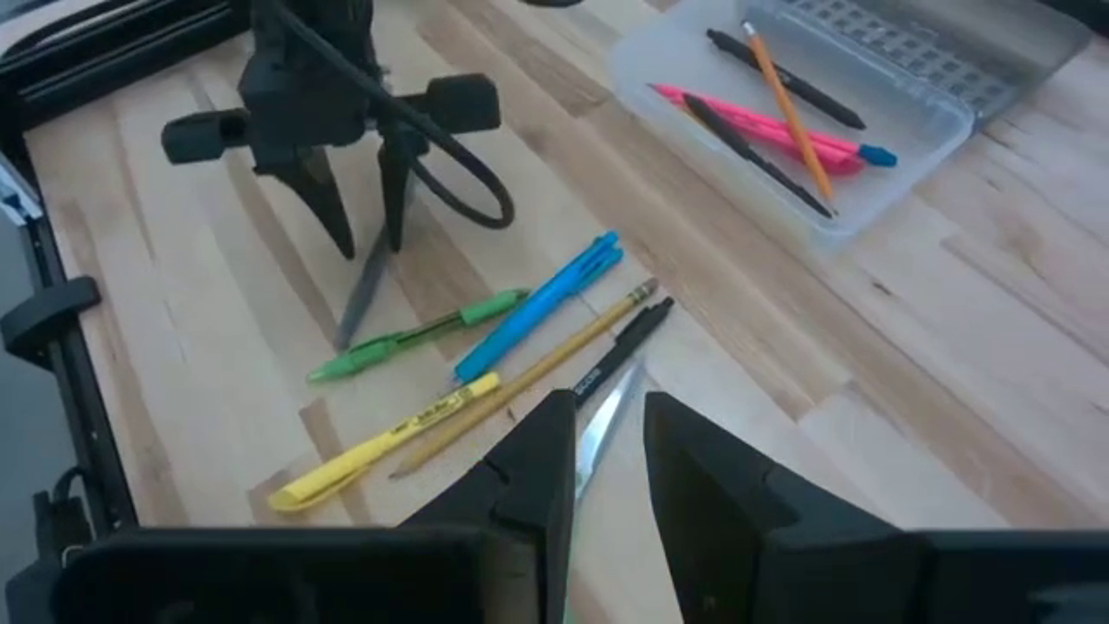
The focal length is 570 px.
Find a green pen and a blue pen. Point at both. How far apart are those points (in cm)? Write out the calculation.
Green pen: at (387, 345), depth ≈ 33.8 cm
Blue pen: at (598, 259), depth ≈ 35.2 cm
Difference in the image plane ≈ 13.8 cm
Depth difference = 35.2 − 33.8 = 1.4 cm
Total distance = √(difference in the image plane² + depth difference²) = √(13.8² + 1.4²) = 13.9 cm
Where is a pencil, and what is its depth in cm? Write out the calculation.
Location: (479, 409)
Opposite edges: (390, 476), (655, 284)
Size in the image = √((655 − 390)² + (476 − 284)²) = 327 px
Actual size ≈ 19.0 cm
Distance from the camera = focal length × actual size / size in the image = 570 × 19.0 / 327 = 33.1 cm
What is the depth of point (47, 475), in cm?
32.1
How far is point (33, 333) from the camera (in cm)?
36.5
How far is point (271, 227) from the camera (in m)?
0.399
